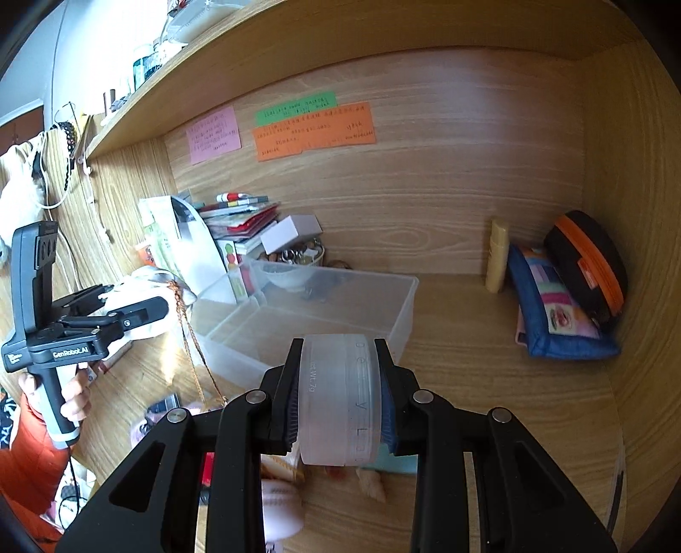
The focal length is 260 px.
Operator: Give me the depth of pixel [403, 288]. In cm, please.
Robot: around 28.3 centimeters
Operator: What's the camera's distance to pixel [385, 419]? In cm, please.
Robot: around 7.5 centimeters
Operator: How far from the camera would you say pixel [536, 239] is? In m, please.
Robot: around 0.309 meters
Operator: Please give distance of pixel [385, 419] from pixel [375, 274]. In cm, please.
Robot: around 22.7 centimeters
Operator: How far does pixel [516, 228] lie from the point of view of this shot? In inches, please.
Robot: around 12.5 inches
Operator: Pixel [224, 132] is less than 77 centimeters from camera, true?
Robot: yes
